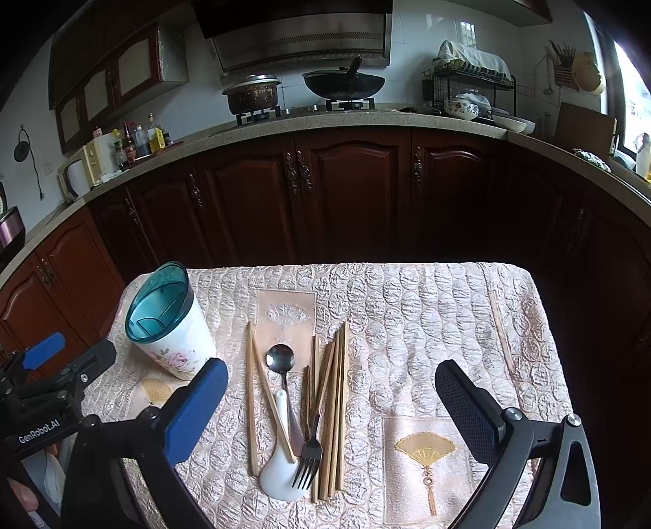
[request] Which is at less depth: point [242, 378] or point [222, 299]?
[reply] Point [242, 378]
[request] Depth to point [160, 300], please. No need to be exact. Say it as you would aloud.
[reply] Thirty-two centimetres
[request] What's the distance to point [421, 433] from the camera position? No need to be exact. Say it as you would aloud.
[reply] Twenty-four centimetres
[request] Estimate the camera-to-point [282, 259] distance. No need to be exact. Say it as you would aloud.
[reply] One hundred six centimetres
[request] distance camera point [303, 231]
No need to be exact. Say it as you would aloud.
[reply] Ninety-seven centimetres
